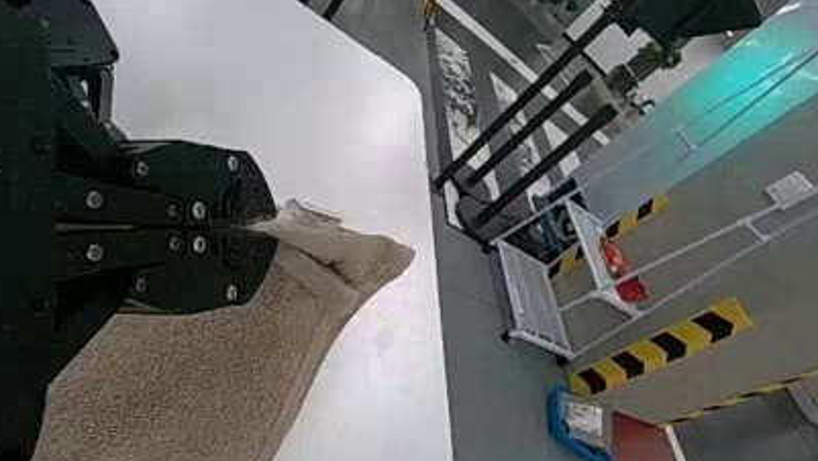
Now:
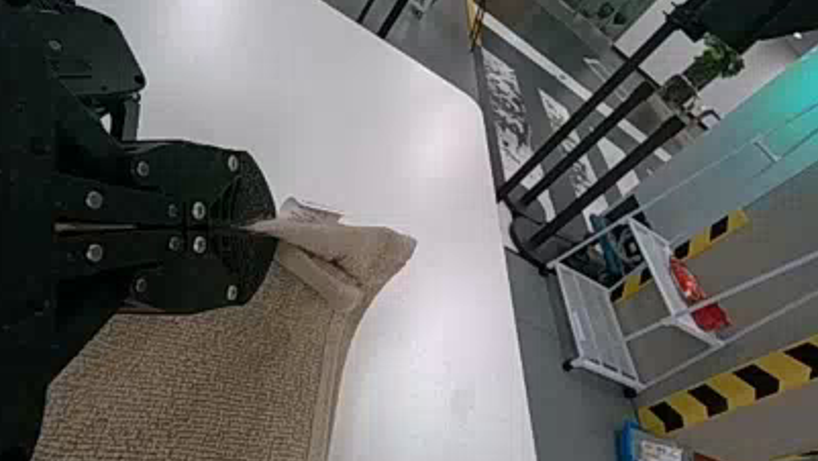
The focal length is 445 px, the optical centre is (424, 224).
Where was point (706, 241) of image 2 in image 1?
[634, 221]
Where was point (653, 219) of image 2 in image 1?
[589, 200]
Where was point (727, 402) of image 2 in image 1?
[643, 366]
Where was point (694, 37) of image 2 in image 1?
[628, 32]
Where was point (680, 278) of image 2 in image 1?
[608, 255]
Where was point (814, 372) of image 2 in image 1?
[714, 337]
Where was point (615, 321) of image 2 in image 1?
[551, 295]
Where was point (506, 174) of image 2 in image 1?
[454, 154]
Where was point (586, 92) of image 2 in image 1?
[534, 76]
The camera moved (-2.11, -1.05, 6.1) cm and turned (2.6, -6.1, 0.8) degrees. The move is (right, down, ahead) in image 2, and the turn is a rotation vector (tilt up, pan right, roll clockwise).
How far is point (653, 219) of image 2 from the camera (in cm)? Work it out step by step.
Same point in image 1: (589, 200)
Lens distortion: small
With the camera's turn undone = (589, 200) rotated by (-2.6, 6.1, -0.8) degrees = (645, 217)
Disparity in x = 645 - 653 = -8 px, too small to triangulate
Estimated depth ≈ 227.5 cm
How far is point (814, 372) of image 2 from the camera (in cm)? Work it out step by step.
Same point in image 1: (714, 337)
Lens distortion: small
With the camera's turn undone = (714, 337) rotated by (-2.6, 6.1, -0.8) degrees = (793, 364)
Disparity in x = 793 - 814 = -21 px
Pixels from centre = 793 - 424 = 369 px
Depth = (focal length * move right - pixels from centre * move ahead) / disparity = (445 * (-2.11) - 369 * 6.1) / (-21) = (-938.95 - 2250.9) / (-21) = -3189.85 / (-21) = 151.9 cm
